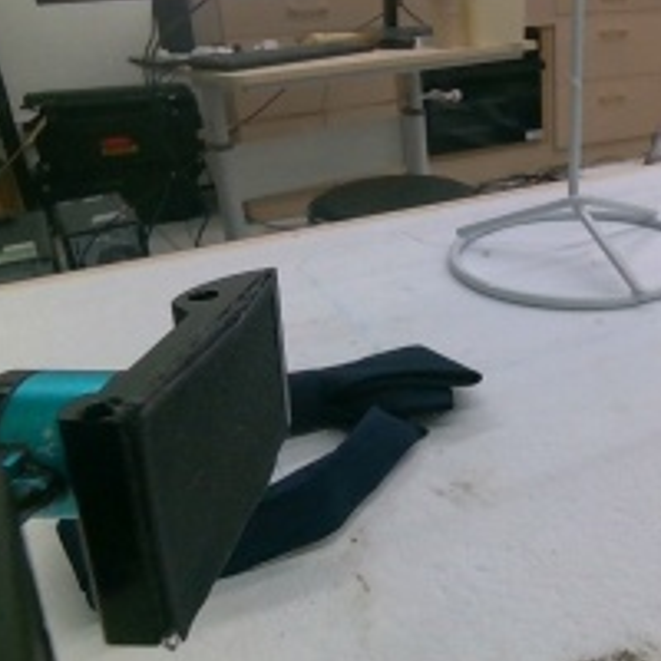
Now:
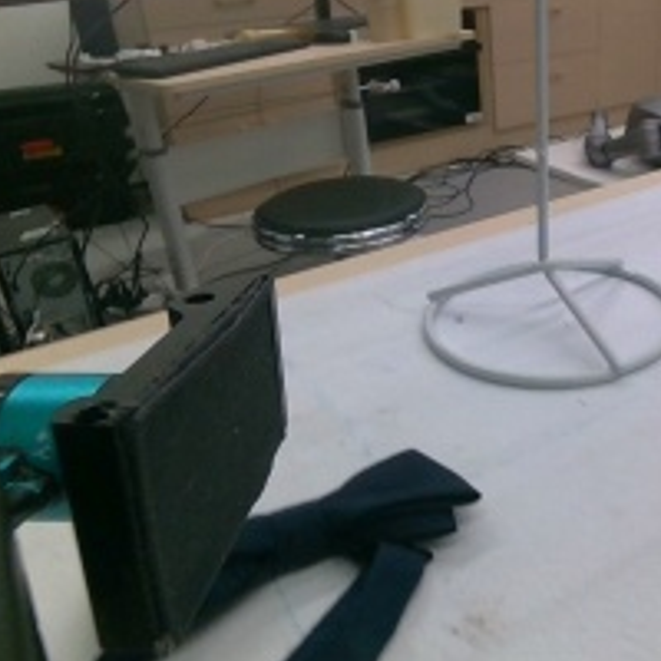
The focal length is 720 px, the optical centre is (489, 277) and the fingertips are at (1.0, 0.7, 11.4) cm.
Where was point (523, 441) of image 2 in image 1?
[535, 348]
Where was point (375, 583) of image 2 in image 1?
[361, 441]
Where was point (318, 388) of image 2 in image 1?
[337, 300]
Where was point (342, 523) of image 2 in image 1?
[337, 389]
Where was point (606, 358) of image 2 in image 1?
[630, 287]
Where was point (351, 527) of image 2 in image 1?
[347, 393]
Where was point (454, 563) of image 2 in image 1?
[448, 439]
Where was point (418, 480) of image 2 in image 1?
[419, 361]
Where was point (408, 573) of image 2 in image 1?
[399, 442]
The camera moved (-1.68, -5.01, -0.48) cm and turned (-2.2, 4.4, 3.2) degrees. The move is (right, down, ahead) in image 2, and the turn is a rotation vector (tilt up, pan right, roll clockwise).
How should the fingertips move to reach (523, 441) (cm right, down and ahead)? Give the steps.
In image 1: (535, 348)
Lens distortion: small
Without the rotation = (535, 348) rotated by (2.2, -4.4, -3.2) degrees = (483, 319)
Disparity in y = 319 - 441 = -122 px
Pixels from centre = 319 - 277 = 42 px
Depth = (focal length · move down - pixels from centre · move ahead) / disparity = (720 · (-5.01) - 42 · (-0.48)) / (-122) = (-3607.2 - (-20.16)) / (-122) = -3587.04 / (-122) = 29.4 cm
Right of the camera = (x - centre x) · depth / focal length = (523 - 489) · 29.4 / 720 = 1.4 cm
Down from the camera = (y - centre y) · depth / focal length = (441 - 277) · 29.4 / 720 = 6.7 cm
From the fingertips = (right, down, depth) - fingertips = (1.4, 6.7, 29.4) - (1.0, 0.7, 11.4) = (0.4, 6.0, 18.0) cm
Between the fingers? no
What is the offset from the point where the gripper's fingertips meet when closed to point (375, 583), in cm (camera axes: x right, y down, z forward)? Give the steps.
In image 1: (361, 441)
Lens distortion: small
Without the rotation = (361, 441) rotated by (2.2, -4.4, -3.2) degrees = (313, 423)
Disparity in y = 423 - 583 = -160 px
Pixels from centre = 423 - 277 = 146 px
Depth = (focal length · move down - pixels from centre · move ahead) / disparity = (720 · (-5.01) - 146 · (-0.48)) / (-160) = (-3607.2 - (-70.08)) / (-160) = -3537.12 / (-160) = 22.1 cm
Right of the camera = (x - centre x) · depth / focal length = (375 - 489) · 22.1 / 720 = -3.5 cm
Down from the camera = (y - centre y) · depth / focal length = (583 - 277) · 22.1 / 720 = 9.4 cm
From the fingertips = (right, down, depth) - fingertips = (-3.5, 9.4, 22.1) - (1.0, 0.7, 11.4) = (-4.5, 8.7, 10.7) cm
Between the fingers? no
